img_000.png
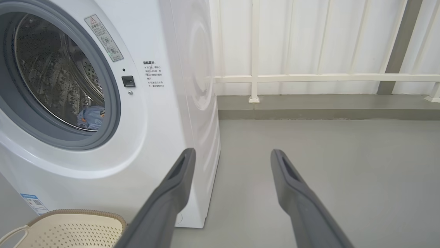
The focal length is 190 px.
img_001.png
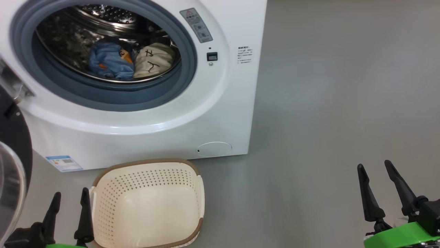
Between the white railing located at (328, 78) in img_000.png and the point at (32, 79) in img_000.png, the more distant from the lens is the white railing located at (328, 78) in img_000.png.
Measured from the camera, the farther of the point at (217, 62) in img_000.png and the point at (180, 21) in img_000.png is the point at (217, 62) in img_000.png.
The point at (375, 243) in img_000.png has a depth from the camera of 46.4 cm.
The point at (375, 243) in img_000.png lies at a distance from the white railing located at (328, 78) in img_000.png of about 84.6 cm.
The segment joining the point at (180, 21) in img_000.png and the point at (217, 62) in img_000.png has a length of 75.7 cm.
